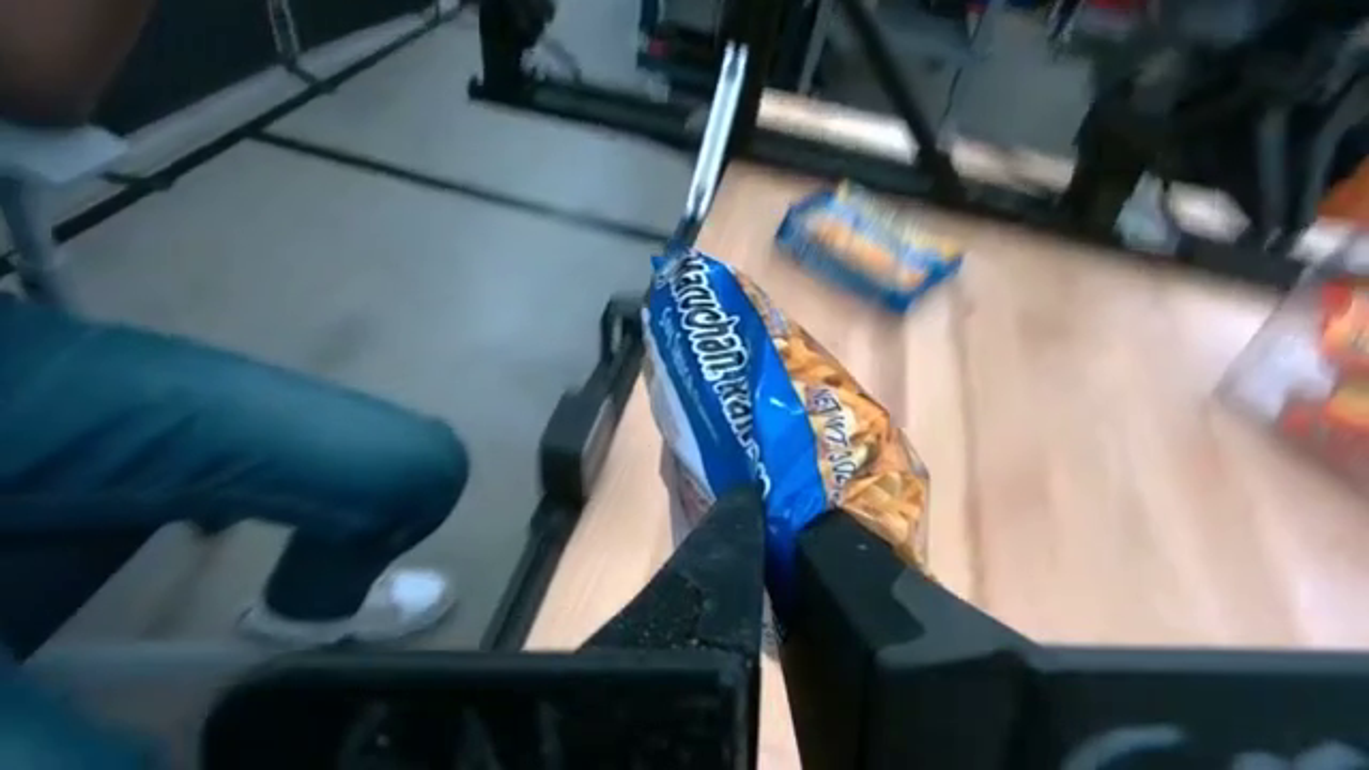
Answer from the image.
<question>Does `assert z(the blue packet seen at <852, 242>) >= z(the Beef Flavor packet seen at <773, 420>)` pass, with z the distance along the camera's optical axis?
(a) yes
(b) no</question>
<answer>(a) yes</answer>
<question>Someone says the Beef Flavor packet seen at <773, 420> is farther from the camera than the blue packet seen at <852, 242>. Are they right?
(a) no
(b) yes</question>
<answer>(a) no</answer>
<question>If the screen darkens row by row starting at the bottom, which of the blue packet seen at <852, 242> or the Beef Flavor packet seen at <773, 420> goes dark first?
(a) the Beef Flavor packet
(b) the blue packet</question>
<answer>(a) the Beef Flavor packet</answer>
